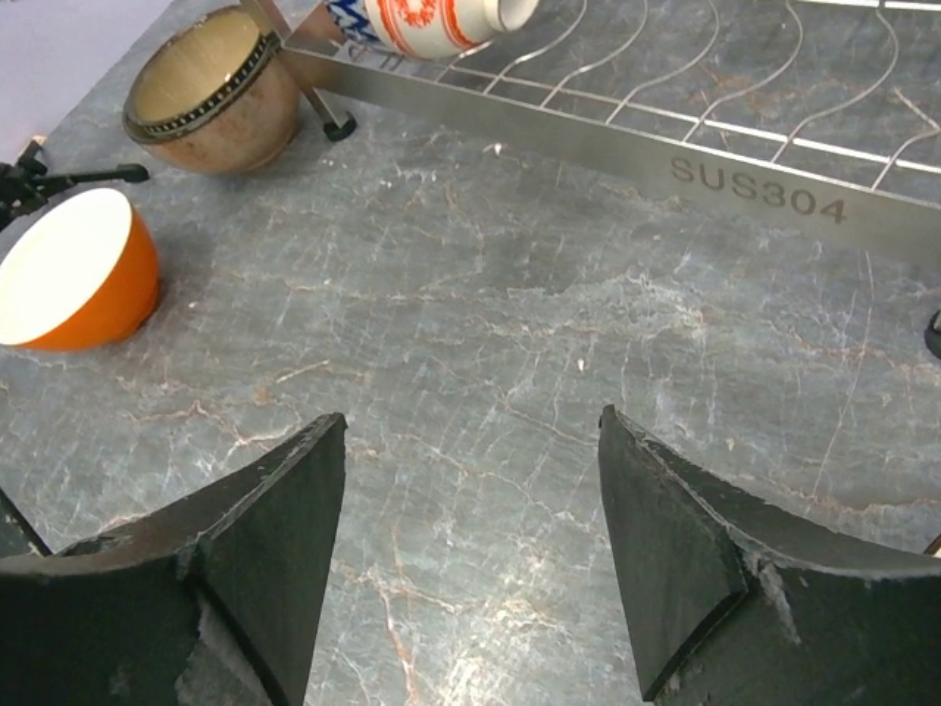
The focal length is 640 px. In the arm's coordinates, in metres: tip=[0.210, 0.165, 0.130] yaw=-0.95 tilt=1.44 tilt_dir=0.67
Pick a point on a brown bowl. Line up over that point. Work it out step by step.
Brown bowl: at (209, 116)
Spot straight below the gripper: (588, 549)
Gap right in the image: about -0.197 m
Gap up in the image: about 0.265 m
Image right, in the arm's axes = (cos(yaw), sin(yaw)) = (cos(-0.95), sin(-0.95)) = (0.582, -0.813)
Image up, in the arm's axes = (-sin(yaw), cos(yaw)) = (0.813, 0.582)
Move = gap right * image right + gap up * image up = -0.197 * (0.582, -0.813) + 0.265 * (0.813, 0.582) = (0.101, 0.314) m
Goal = tip + move = (0.210, 0.165) + (0.101, 0.314) = (0.311, 0.479) m
Length of the move = sqrt(0.101^2 + 0.314^2) = 0.330 m
Lined up before moving (within 0.02 m)? 0.330 >= 0.02, so no
